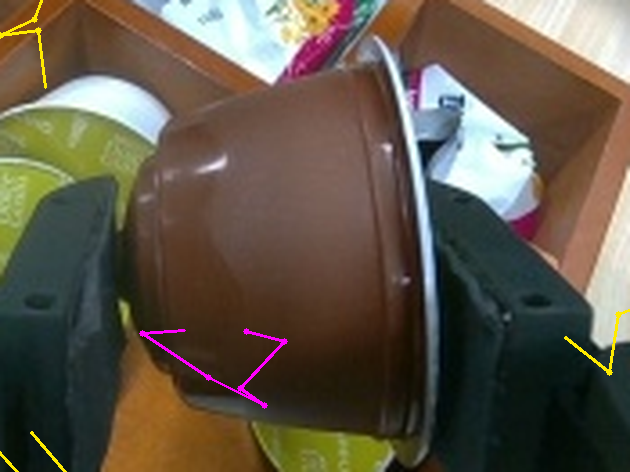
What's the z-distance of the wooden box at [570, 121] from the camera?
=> About 21 cm.
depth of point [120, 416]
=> It's 18 cm away.
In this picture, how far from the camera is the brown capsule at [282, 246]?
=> About 9 cm from the camera.
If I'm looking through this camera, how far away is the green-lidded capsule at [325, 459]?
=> 16 cm.
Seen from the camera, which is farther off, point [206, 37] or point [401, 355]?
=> That's point [206, 37].
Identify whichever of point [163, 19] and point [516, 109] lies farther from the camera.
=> Point [516, 109] is further away.
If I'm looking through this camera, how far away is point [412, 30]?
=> I'd estimate 21 cm.
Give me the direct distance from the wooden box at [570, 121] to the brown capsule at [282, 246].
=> They're about 15 cm apart.
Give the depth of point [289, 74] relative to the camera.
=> Roughly 19 cm.
